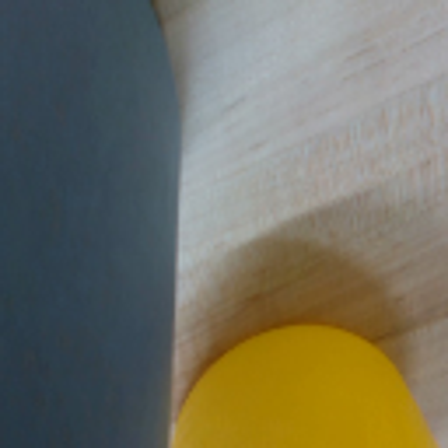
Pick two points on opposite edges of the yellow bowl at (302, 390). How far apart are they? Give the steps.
Real size ≈ 6.4 cm
Edges: (194, 386), (404, 386)
Size in the image = 404 - 194 = 210 px
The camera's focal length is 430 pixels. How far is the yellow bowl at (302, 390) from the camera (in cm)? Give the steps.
Depth = focal length × real size / size in the image = 430 × 6.4 / 210 = 13.1 cm
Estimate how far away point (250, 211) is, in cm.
12.0
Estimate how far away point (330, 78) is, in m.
0.10
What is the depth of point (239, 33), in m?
0.10
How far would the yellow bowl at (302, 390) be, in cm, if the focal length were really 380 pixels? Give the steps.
Depth = focal length × real size / size in the image = 380 × 6.4 / 210 = 11.6 cm
